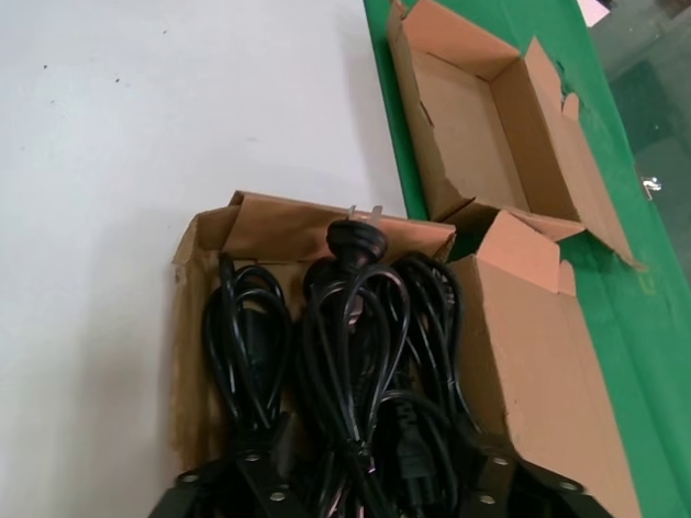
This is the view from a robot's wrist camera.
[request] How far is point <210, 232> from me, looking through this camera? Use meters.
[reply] 0.251 m
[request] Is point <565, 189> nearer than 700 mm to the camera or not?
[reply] yes
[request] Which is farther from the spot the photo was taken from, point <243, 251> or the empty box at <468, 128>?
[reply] the empty box at <468, 128>
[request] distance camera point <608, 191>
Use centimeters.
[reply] 65.4 cm
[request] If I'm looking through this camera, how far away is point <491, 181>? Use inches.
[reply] 18.9 in
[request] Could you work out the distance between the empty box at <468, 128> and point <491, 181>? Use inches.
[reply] 2.7 in
